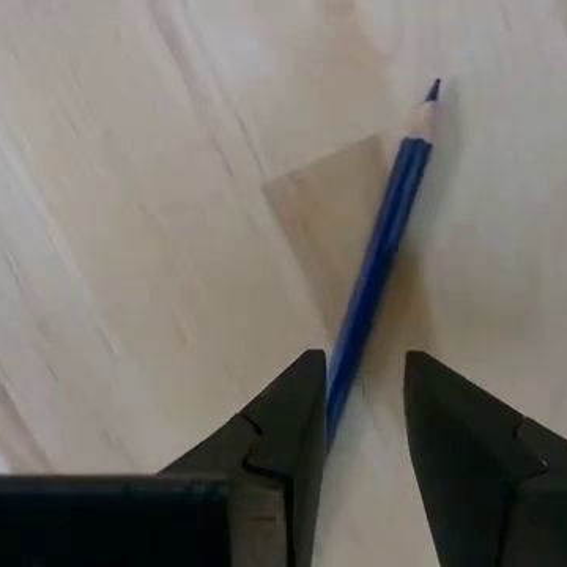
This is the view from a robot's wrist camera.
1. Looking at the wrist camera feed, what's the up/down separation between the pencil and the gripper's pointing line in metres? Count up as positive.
0.045
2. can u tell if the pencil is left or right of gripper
right
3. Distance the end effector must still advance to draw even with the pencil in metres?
0.027
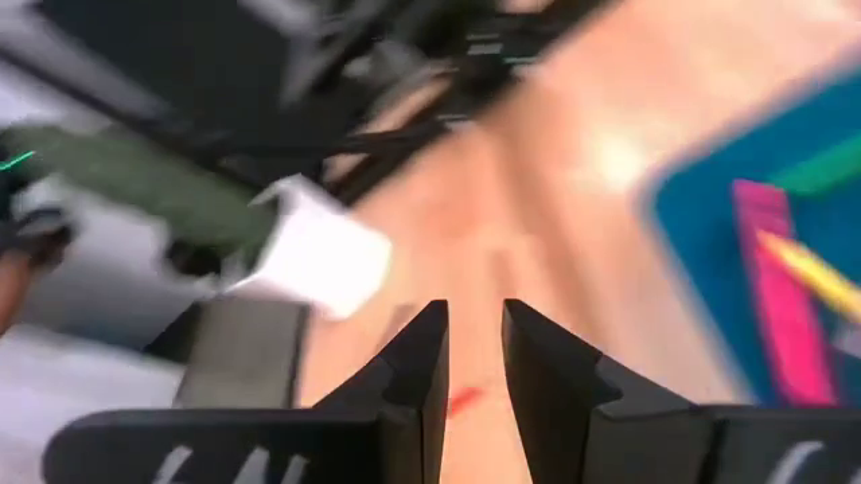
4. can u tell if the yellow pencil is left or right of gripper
right
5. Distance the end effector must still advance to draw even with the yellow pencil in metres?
0.119
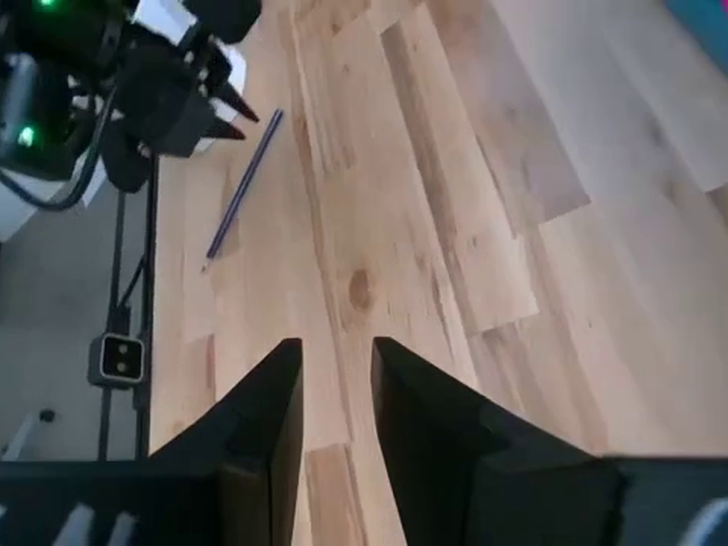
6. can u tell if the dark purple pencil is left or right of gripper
left
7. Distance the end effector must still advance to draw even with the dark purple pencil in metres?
0.416
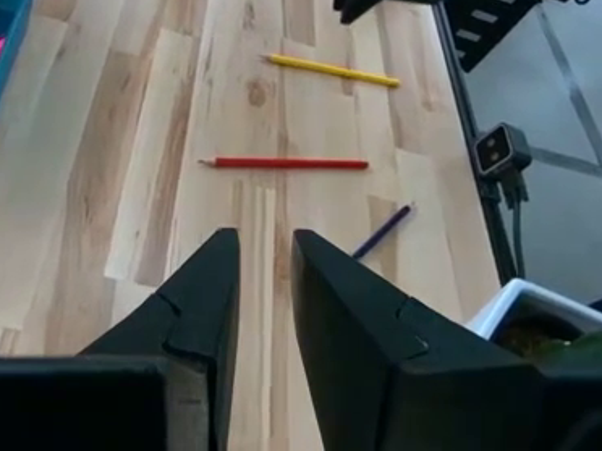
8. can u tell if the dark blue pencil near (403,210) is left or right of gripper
right
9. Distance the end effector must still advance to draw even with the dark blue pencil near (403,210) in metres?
0.365
